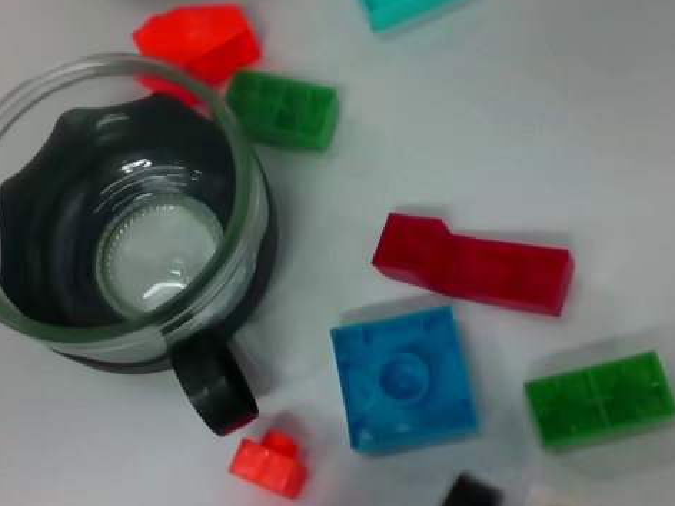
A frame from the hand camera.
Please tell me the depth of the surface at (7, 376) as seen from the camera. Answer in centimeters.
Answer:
It's 25.1 centimeters away.
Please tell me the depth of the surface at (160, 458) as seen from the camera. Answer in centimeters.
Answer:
It's 23.7 centimeters away.
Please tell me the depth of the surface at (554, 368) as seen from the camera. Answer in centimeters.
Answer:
It's 23.0 centimeters away.
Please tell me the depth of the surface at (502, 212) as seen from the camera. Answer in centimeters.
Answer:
It's 24.6 centimeters away.
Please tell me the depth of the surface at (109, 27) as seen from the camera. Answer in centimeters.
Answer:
It's 28.5 centimeters away.
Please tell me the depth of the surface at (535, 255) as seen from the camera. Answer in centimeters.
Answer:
It's 23.3 centimeters away.
